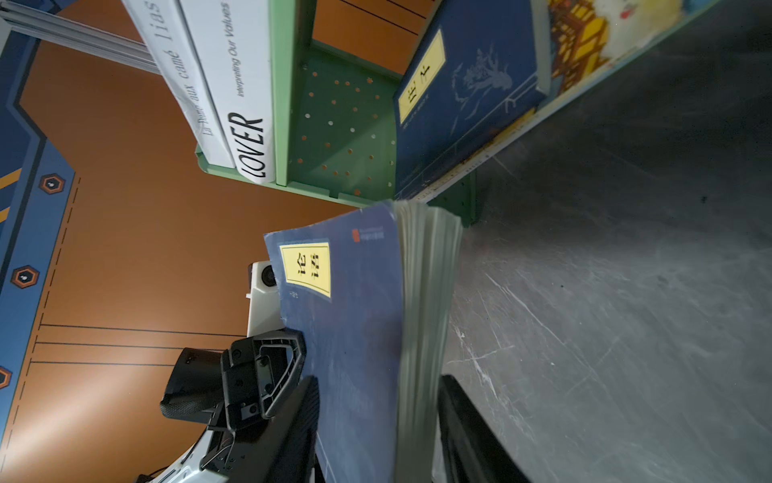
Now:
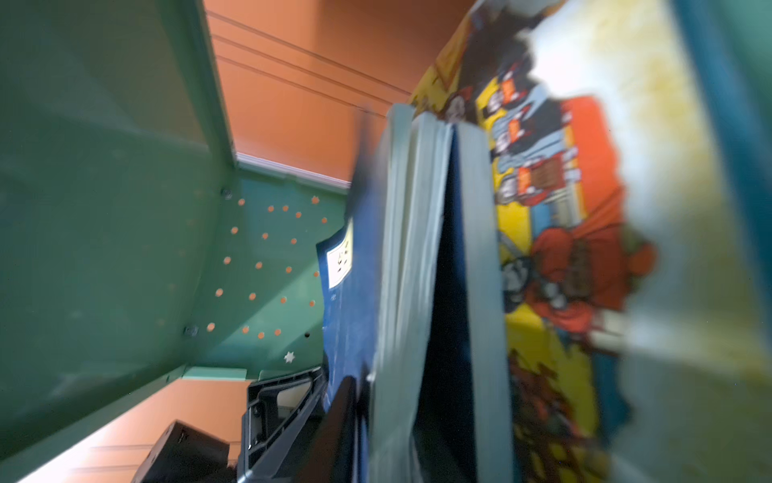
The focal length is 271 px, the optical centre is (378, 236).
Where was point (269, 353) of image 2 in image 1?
[343, 186]
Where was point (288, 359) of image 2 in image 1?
[356, 193]
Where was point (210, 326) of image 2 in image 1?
[299, 160]
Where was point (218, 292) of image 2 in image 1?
[303, 138]
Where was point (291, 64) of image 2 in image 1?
out of view
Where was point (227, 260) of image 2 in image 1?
[307, 116]
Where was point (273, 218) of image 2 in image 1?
[339, 90]
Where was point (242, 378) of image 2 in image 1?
[326, 197]
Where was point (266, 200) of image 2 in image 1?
[332, 75]
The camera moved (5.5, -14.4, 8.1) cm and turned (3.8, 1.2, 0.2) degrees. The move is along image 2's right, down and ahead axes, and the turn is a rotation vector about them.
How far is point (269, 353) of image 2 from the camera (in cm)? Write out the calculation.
In image 1: (343, 186)
Lens distortion: small, but non-square pixels can throw off triangulation
Depth ≈ 26.8 cm
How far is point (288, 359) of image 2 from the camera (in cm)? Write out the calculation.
In image 1: (356, 193)
Lens distortion: small, but non-square pixels can throw off triangulation
Depth ≈ 27.2 cm
